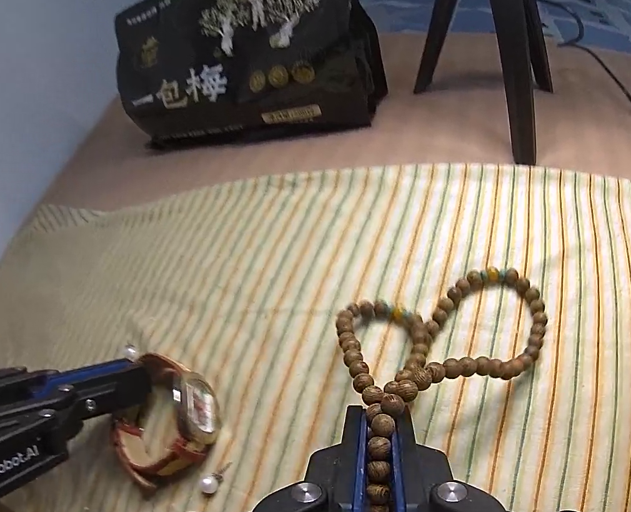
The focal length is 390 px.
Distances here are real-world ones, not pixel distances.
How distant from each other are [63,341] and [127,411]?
0.111 meters

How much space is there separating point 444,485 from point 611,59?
17.17 inches

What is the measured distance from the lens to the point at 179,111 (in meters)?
0.303

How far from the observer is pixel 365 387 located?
0.125m

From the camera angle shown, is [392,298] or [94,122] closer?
[392,298]

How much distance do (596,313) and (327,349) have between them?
0.121m

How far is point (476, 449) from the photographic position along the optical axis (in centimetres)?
11.7

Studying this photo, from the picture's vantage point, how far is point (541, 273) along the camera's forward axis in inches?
5.99

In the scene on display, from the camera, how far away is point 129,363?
170 mm

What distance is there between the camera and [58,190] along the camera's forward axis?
1.341 feet

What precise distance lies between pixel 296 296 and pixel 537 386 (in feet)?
0.384

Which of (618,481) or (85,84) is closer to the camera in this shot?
(618,481)

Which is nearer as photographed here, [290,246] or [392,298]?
[392,298]

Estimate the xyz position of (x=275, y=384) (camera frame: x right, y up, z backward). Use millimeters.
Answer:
(-19, -55, -160)

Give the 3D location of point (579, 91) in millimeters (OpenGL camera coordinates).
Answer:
(211, 151, -248)

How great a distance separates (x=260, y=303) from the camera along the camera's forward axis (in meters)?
0.191

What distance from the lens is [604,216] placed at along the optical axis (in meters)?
0.162
